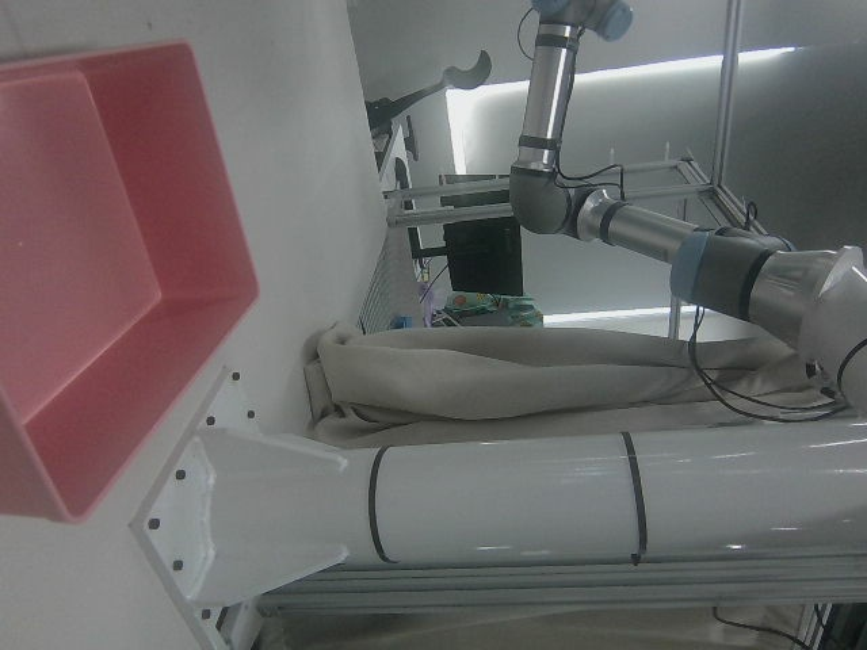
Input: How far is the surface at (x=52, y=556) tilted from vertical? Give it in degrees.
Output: 90
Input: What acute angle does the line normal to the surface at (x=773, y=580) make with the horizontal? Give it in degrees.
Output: 4
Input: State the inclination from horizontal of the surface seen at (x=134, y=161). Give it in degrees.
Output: 90
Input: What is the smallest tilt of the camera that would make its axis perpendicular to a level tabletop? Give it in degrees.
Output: 82
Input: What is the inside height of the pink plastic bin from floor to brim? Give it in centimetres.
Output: 9.7
